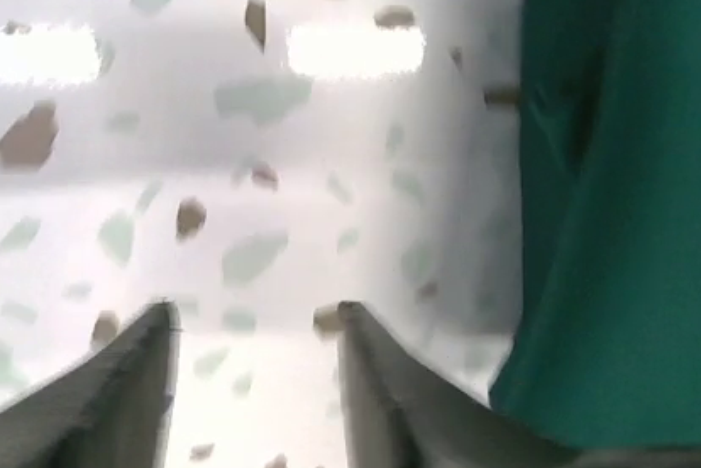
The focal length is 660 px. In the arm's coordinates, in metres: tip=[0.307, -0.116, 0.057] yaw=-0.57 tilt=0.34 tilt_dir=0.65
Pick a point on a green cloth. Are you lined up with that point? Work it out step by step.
Green cloth: at (674, 329)
Where the gripper would land: (244, 198)
Gap right in the image ≈ 0.109 m
Gap up in the image ≈ -0.020 m
Image right, in the arm's axes = (cos(yaw), sin(yaw)) = (cos(-0.57), sin(-0.57)) = (0.842, -0.540)
Image up, in the arm's axes = (-sin(yaw), cos(yaw)) = (0.540, 0.842)
Move = gap right × image right + gap up × image up = 0.109 × (0.842, -0.540) + (-0.020) × (0.540, 0.842) = (0.081, -0.076) m
Target = tip + move = (0.307, -0.116) + (0.081, -0.076) = (0.388, -0.192) m
Length of the move = √(0.081² + (-0.076)²) = 0.111 m
Lined up (within 0.02 m)? 0.111 ≥ 0.02, so no
